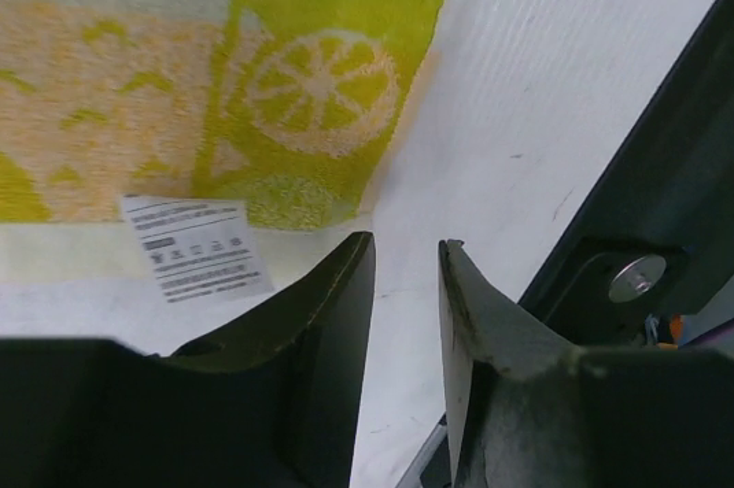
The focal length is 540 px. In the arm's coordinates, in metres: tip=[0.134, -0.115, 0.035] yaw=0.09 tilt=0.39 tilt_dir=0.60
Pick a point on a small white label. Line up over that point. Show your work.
Small white label: pixel (198, 243)
Going straight down, the gripper lands at: (381, 196)
Offset right in the picture ≈ -0.055 m
Offset up in the picture ≈ -0.001 m
Picture right, in the arm's axes = (cos(yaw), sin(yaw)) = (cos(0.09), sin(0.09)) = (0.996, 0.090)
Picture up, in the arm's axes = (-sin(yaw), cos(yaw)) = (-0.090, 0.996)
Move = offset right × picture right + offset up × picture up = -0.055 × (0.996, 0.090) + (-0.001) × (-0.090, 0.996) = (-0.055, -0.006) m
New position = tip + move = (0.134, -0.115) + (-0.055, -0.006) = (0.079, -0.121) m
Length of the move = √((-0.055)² + (-0.006)²) = 0.055 m
Already lined up (within 0.02 m)? 0.055 ≥ 0.02, so no
